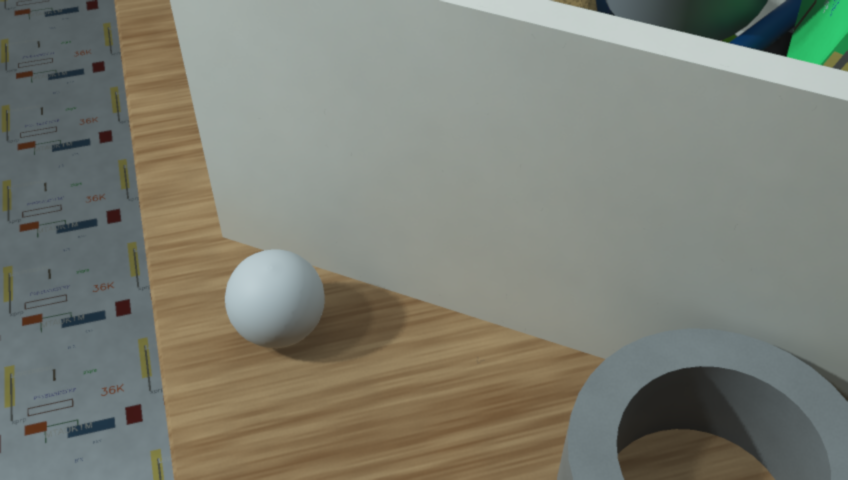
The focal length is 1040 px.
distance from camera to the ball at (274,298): 429 mm.
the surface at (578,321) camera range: 444 mm.
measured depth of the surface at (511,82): 360 mm.
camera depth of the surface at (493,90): 366 mm.
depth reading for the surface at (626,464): 424 mm.
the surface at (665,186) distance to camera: 368 mm.
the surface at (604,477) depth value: 367 mm.
